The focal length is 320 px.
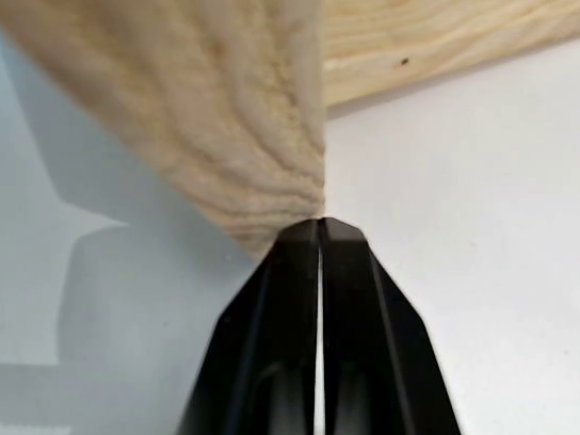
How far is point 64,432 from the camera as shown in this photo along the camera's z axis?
0.09 meters

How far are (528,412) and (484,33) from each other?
0.14 m

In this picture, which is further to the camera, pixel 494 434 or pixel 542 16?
pixel 542 16

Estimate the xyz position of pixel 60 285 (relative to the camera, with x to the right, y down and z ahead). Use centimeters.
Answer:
(-6.9, 2.0, 10.3)

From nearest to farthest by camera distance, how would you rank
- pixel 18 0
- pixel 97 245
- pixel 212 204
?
pixel 18 0 → pixel 212 204 → pixel 97 245

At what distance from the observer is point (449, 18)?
12.5 cm

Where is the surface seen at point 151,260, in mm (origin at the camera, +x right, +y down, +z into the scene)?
(-42, 13, 102)

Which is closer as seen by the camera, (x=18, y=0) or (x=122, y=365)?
(x=18, y=0)

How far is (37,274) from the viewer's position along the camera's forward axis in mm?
104

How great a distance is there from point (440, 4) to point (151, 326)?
15.8cm

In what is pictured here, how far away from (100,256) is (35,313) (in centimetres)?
2.3

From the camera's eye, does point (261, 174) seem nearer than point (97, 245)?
Yes

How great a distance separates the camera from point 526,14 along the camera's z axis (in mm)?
128

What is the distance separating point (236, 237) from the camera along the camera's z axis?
3.66 inches

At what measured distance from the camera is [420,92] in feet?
0.44

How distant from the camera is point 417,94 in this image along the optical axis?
0.443 feet

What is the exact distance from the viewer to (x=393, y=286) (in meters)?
0.07

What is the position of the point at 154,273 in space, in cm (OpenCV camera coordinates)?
(-4.1, 1.7, 10.1)

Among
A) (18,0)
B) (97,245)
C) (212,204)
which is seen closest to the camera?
(18,0)

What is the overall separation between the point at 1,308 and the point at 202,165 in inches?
3.19

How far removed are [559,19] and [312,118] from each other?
143mm

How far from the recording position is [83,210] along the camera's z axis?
0.365 feet

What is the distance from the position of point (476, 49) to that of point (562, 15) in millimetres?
45
